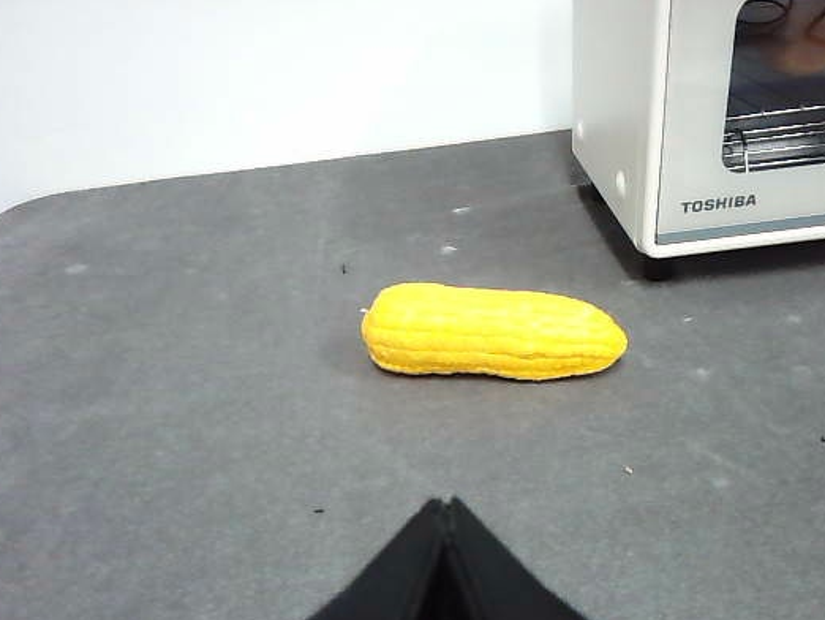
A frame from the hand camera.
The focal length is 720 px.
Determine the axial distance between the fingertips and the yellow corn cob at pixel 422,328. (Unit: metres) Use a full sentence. Looking down the gripper's axis, the fingertips are behind the yellow corn cob at pixel 422,328 by 0.243 m.
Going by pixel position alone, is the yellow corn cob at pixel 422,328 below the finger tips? No.
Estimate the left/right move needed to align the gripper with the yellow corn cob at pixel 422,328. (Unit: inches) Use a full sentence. The lateral offset of the yellow corn cob at pixel 422,328 from the gripper fingertips is 0.5 in left.
